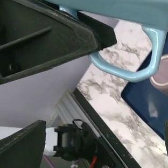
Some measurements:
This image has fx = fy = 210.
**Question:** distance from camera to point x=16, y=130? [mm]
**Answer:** about 512 millimeters

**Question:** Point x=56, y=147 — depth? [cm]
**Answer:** about 52.2 centimeters

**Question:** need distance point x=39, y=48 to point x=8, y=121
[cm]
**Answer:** about 72.9 centimeters

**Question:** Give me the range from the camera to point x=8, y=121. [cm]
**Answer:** about 82.0 centimeters

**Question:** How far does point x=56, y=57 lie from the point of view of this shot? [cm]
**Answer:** about 14.7 centimeters

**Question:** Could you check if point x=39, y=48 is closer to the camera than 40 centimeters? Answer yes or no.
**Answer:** yes

